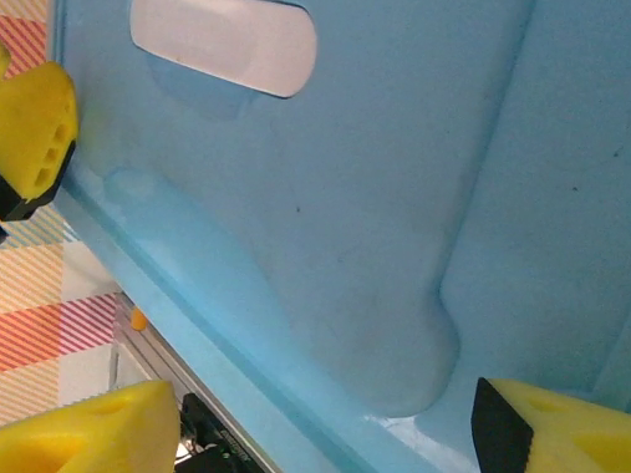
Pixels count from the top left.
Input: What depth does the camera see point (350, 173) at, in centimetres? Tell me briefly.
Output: The z-distance from the camera to point (350, 173) is 12 cm.
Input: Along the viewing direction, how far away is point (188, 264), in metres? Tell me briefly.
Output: The distance from the camera to point (188, 264) is 0.19 m.
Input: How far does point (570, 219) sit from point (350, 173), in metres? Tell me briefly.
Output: Straight-line distance, point (350, 173) to point (570, 219): 0.05 m.
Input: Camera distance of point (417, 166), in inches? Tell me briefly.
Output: Point (417, 166) appears at a camera distance of 4 in.
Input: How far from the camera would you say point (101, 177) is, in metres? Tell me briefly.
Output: The z-distance from the camera to point (101, 177) is 0.24 m.
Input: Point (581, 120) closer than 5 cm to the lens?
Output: nope
